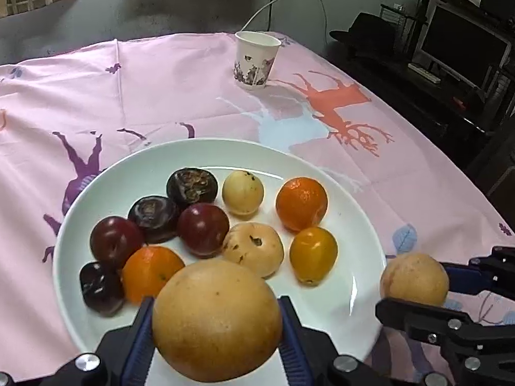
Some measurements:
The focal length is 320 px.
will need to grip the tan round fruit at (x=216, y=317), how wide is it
44 millimeters
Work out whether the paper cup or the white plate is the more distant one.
the paper cup
